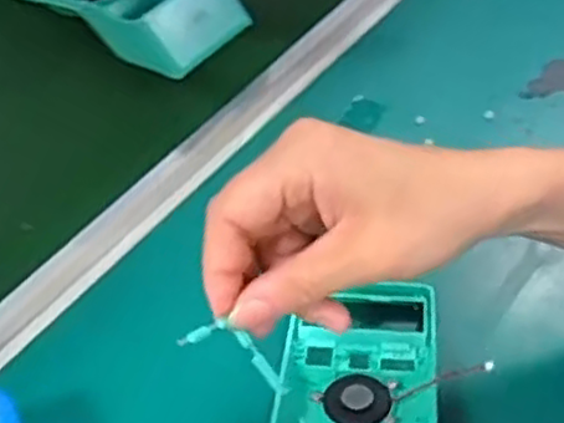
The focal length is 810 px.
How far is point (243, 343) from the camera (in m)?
0.329
